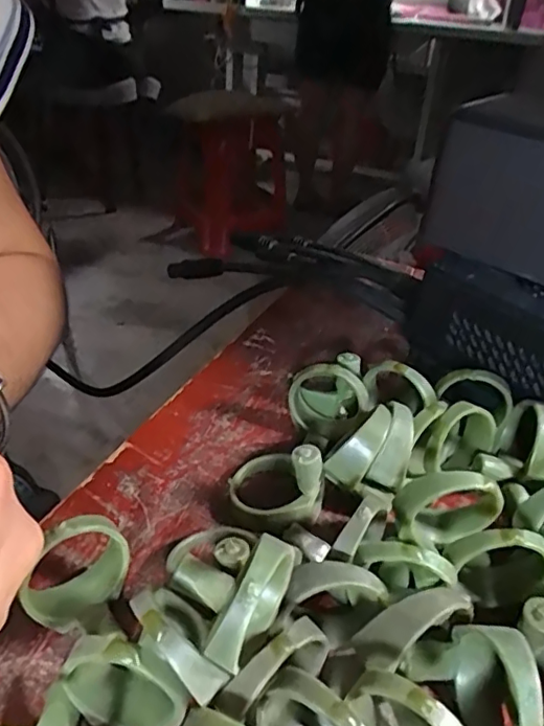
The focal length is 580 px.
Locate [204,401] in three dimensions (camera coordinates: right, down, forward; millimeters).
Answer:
(-25, 14, 219)

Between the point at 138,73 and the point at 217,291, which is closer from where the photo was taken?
the point at 217,291

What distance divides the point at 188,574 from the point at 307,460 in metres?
0.05

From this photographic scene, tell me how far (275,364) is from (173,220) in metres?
2.13

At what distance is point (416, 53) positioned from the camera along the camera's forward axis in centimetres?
246.7

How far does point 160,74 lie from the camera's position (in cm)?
243.0

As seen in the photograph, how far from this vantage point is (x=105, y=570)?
149 millimetres

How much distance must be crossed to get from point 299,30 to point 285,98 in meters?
0.35

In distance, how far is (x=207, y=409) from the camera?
21.4 cm

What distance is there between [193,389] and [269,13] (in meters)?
2.72

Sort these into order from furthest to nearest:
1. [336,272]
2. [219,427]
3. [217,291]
[217,291]
[336,272]
[219,427]

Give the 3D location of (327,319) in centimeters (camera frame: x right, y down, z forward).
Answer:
(2.7, -2.1, 27.9)

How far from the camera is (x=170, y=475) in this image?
187 mm

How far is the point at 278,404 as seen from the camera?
0.720ft

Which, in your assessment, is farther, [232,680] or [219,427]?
[219,427]

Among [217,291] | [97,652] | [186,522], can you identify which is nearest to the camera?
[97,652]

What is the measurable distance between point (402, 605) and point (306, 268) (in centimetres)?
20.9

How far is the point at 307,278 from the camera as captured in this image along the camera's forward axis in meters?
0.30

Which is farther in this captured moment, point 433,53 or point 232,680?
point 433,53

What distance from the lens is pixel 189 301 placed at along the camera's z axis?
217.7 centimetres

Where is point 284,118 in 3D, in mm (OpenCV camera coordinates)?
(55, -1120, 2670)

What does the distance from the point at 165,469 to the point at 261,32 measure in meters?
2.72

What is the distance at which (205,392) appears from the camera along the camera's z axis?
22.2cm
